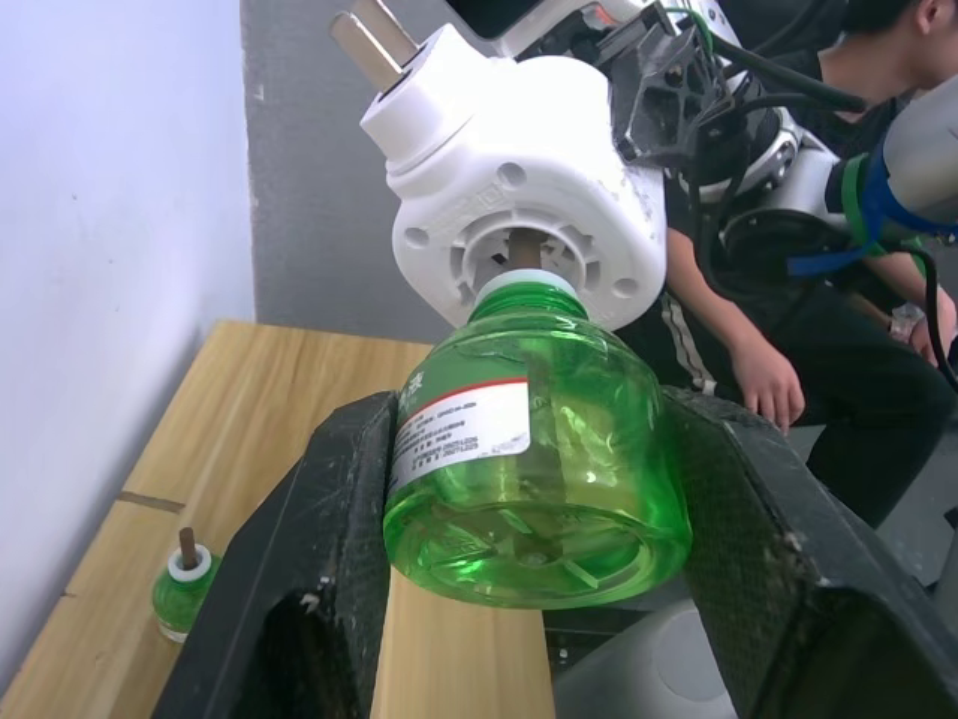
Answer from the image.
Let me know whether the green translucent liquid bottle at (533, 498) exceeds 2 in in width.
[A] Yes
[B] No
B
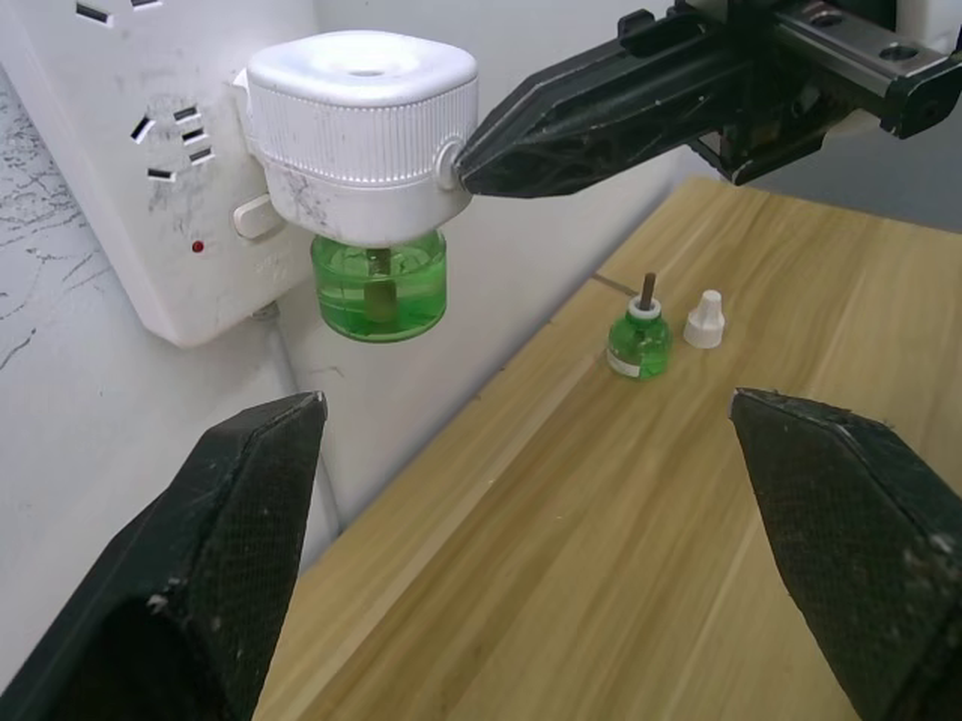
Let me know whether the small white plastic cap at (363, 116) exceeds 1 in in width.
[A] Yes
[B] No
A
